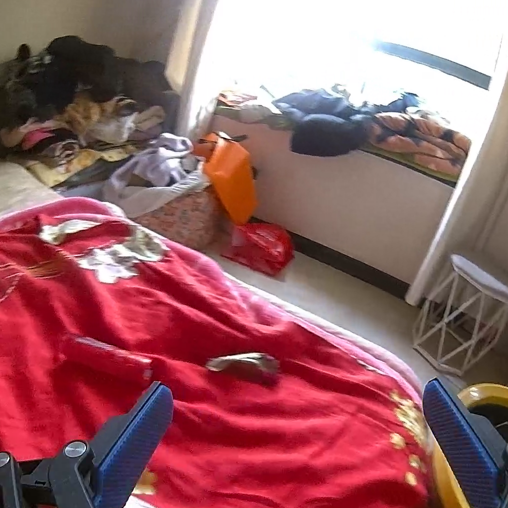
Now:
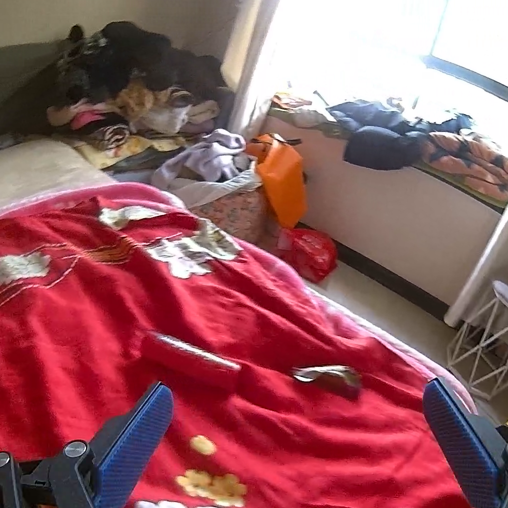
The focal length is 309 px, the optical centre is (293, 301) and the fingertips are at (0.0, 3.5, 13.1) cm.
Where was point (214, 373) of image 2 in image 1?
[125, 368]
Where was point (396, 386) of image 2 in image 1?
[320, 369]
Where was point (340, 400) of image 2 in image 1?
[254, 387]
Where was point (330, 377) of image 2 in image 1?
[243, 365]
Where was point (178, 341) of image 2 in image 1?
[97, 342]
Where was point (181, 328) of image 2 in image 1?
[101, 330]
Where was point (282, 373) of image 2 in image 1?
[196, 364]
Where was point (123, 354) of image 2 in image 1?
[52, 359]
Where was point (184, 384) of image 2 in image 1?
[102, 381]
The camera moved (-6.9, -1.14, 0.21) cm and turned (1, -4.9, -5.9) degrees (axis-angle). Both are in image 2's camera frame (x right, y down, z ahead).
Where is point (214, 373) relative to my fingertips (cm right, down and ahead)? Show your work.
Match in image 1: (125, 368)
Lens distortion: too large to triangulate
Depth ≈ 25.9 cm
Right of the camera ≈ -7.0 cm
Down from the camera ≈ 6.2 cm
From the fingertips = (right, down, depth) − fingertips = (-7.0, 6.2, 25.9) − (0.0, 3.5, 13.1) = (-7.0, 2.7, 12.8) cm
Between the fingers? no
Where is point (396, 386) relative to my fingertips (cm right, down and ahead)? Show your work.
Match in image 1: (320, 369)
Lens distortion: too large to triangulate
Depth ≈ 33.4 cm
Right of the camera ≈ 11.8 cm
Down from the camera ≈ 9.8 cm
From the fingertips = (right, down, depth) − fingertips = (11.8, 9.8, 33.4) − (0.0, 3.5, 13.1) = (11.8, 6.3, 20.3) cm
Between the fingers? no
